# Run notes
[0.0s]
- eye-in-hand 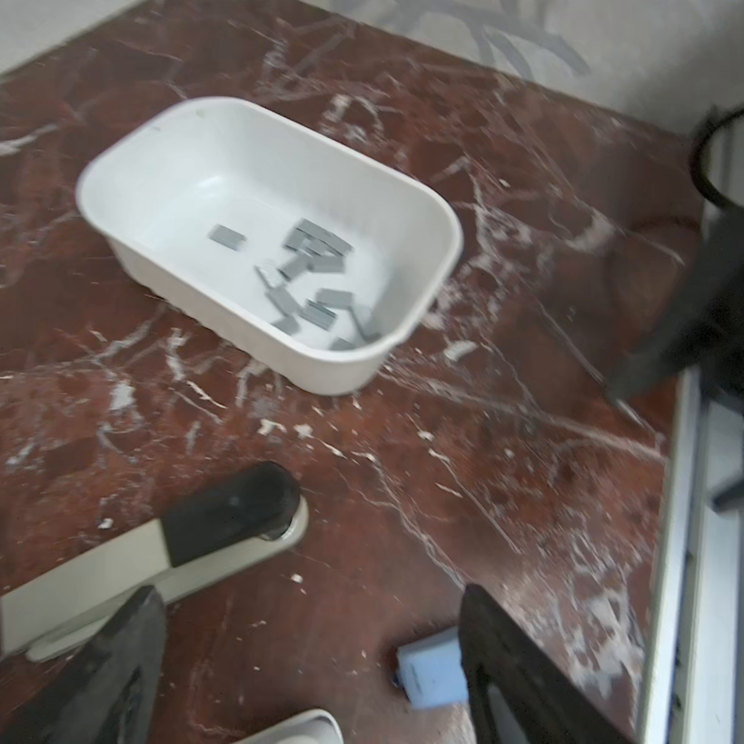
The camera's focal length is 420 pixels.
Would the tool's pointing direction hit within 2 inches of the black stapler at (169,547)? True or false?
false
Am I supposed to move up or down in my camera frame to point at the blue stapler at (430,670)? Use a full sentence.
From the wrist cam's viewpoint, getting the tool on the blue stapler at (430,670) means going down.
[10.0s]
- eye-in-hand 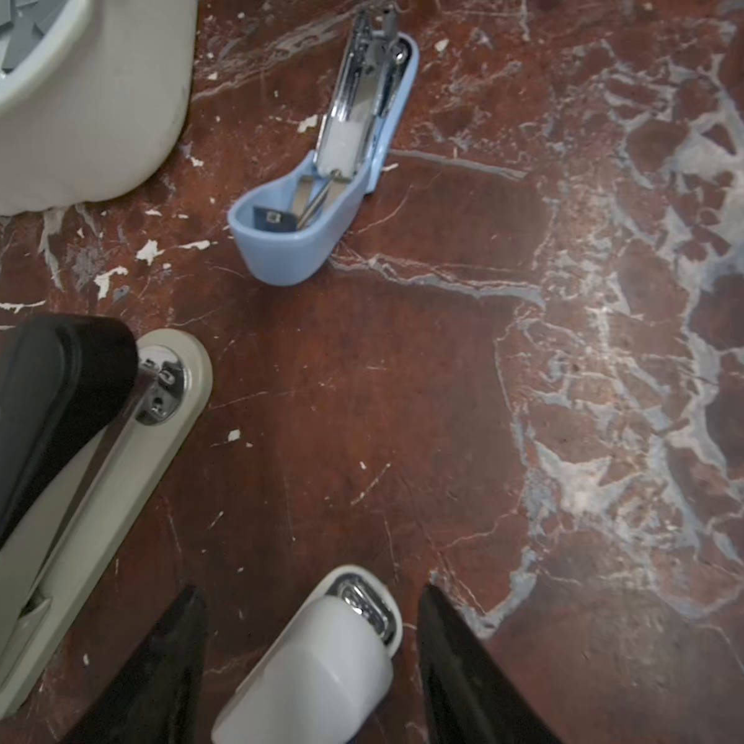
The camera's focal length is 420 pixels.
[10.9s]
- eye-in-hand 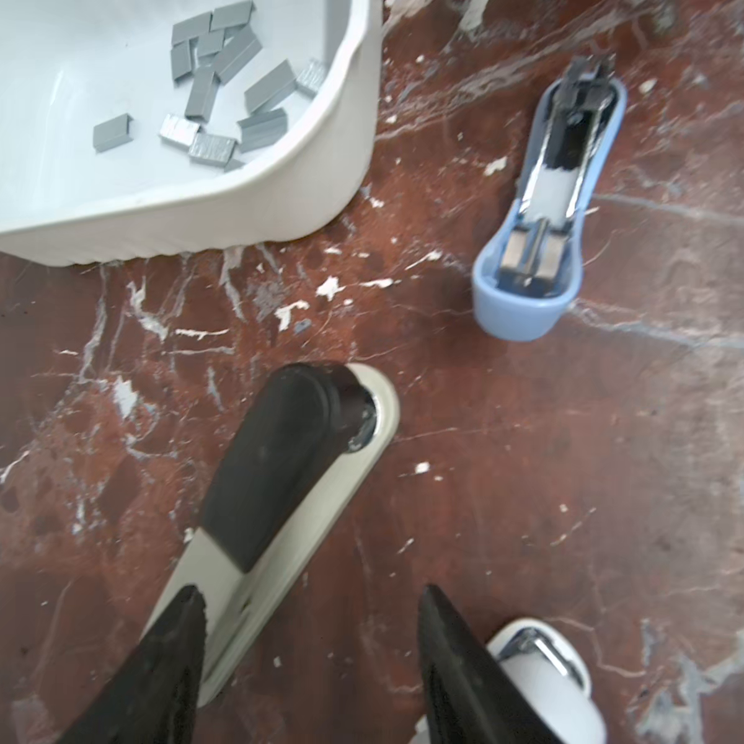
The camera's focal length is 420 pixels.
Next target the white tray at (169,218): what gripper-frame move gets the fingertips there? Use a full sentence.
The TCP reaches the white tray at (169,218) after a tool-frame translation of 2.1 inches to the left, 2.5 inches up and 4.2 inches forward.
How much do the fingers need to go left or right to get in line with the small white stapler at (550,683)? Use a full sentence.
The side offset from the fingertips to the small white stapler at (550,683) works out to 2.6 inches to the right.
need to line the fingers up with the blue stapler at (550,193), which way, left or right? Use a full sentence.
From the hand's current position, the blue stapler at (550,193) is to the right.
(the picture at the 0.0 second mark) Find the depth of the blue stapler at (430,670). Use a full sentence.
The blue stapler at (430,670) is at a depth of 7.7 inches.
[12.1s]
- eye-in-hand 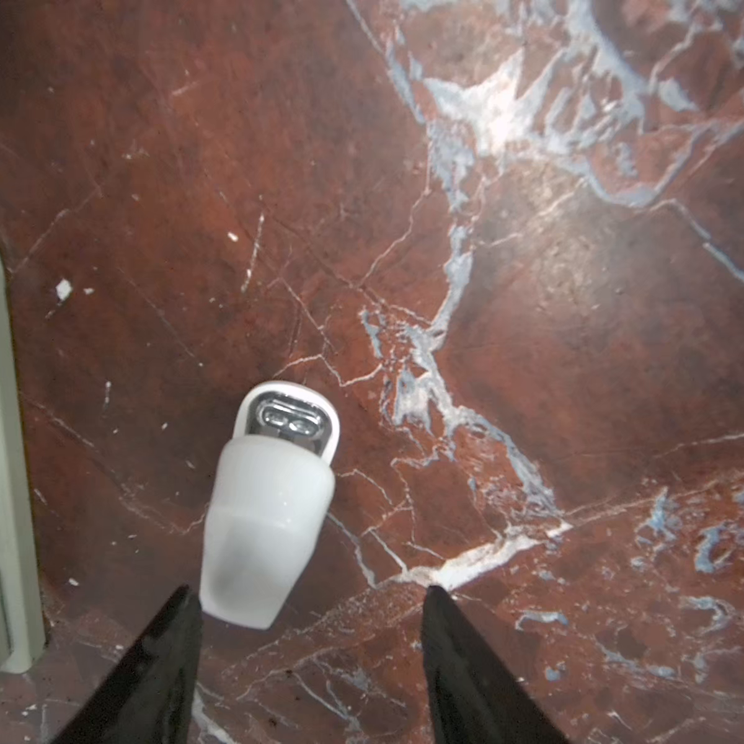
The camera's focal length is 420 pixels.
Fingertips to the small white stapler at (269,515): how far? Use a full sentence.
The separation between the fingertips and the small white stapler at (269,515) measures 1.0 inches.
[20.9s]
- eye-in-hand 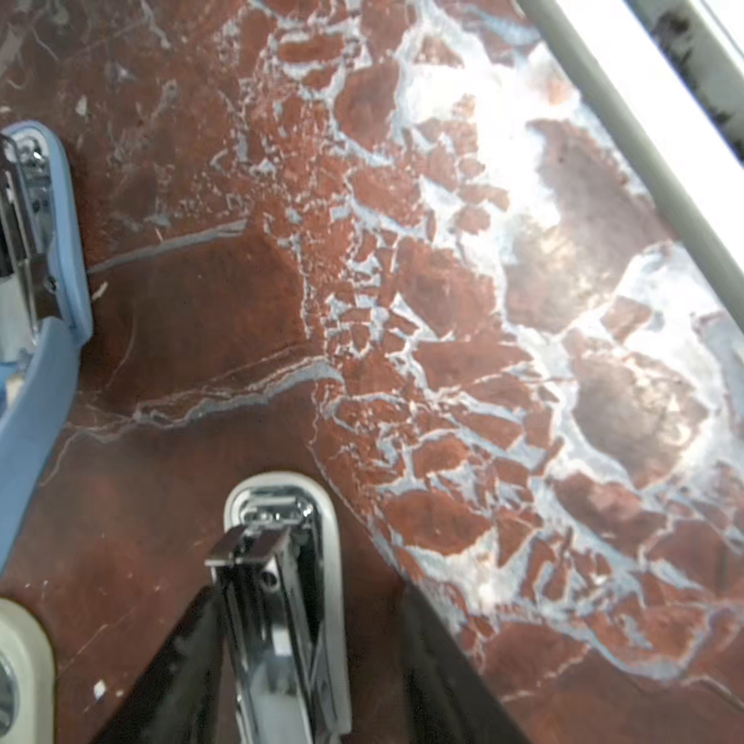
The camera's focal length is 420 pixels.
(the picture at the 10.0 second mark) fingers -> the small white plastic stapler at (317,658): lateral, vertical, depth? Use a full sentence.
The hand-frame displacement from the fingertips to the small white plastic stapler at (317,658) is 0.1 inches to the right, 0.7 inches down and 0.0 inches forward.
